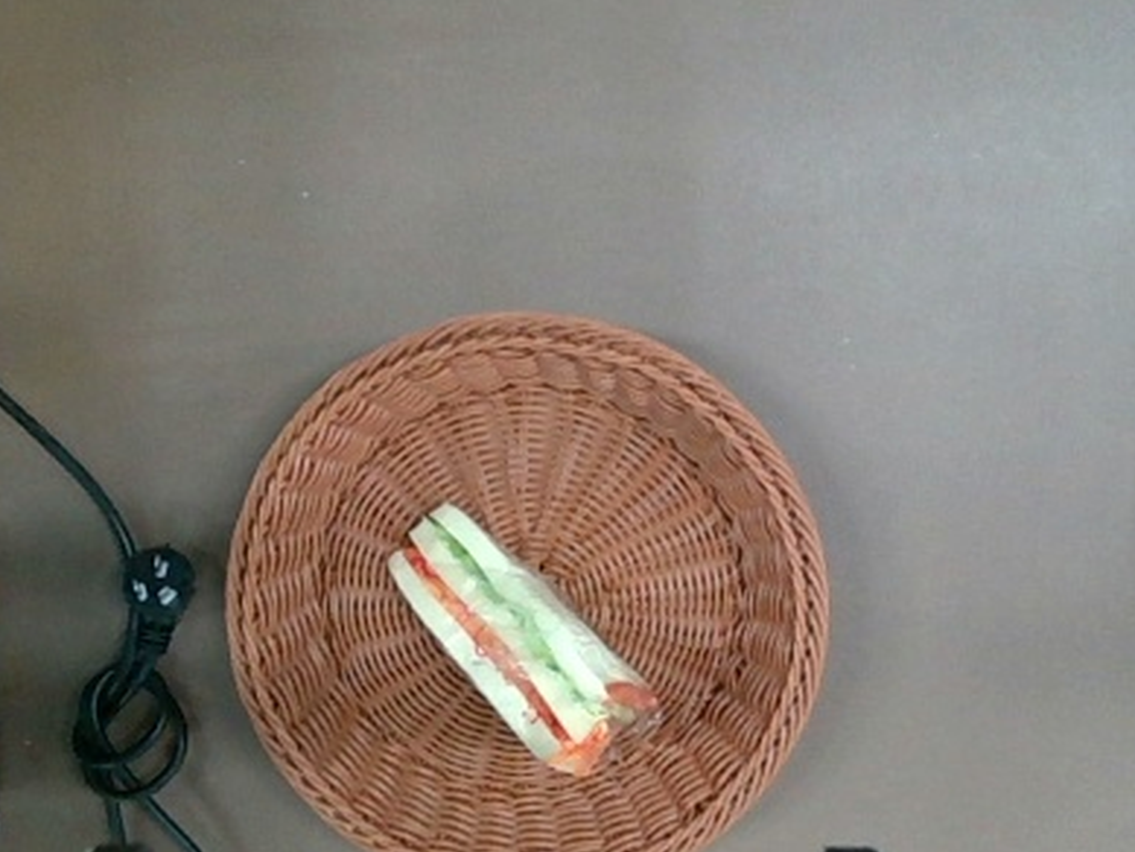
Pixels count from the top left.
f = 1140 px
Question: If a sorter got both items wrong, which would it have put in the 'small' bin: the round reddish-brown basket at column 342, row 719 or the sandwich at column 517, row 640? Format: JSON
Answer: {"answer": "the round reddish-brown basket"}

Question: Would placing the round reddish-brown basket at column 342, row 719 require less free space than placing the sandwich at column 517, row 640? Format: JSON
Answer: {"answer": "no"}

